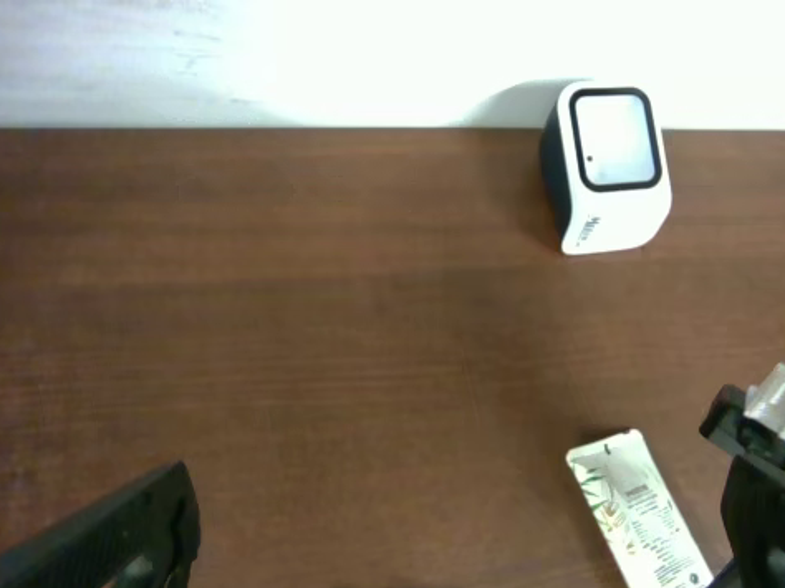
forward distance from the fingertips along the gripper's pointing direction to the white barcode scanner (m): 0.385
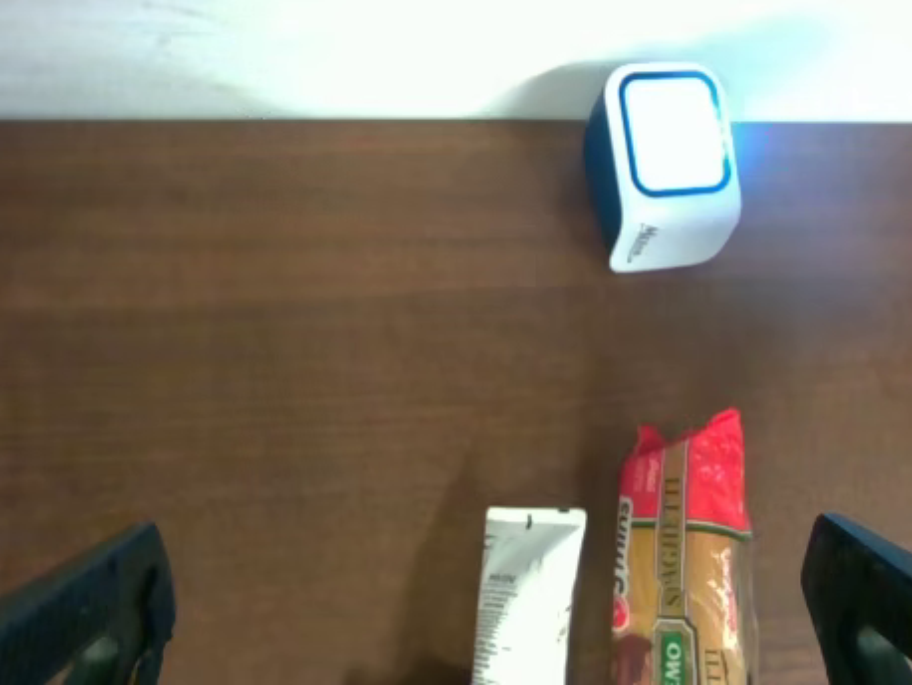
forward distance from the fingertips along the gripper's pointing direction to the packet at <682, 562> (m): 0.186
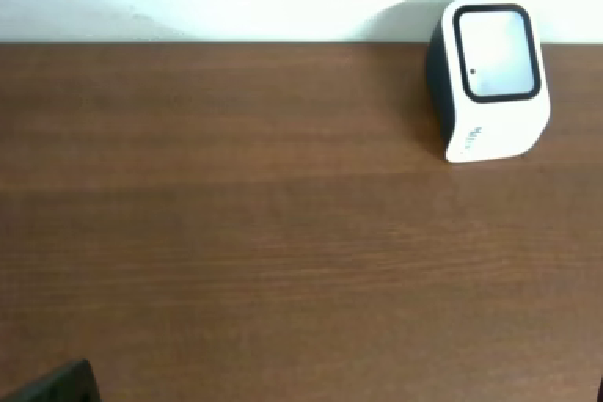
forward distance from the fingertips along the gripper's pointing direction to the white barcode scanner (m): 0.375
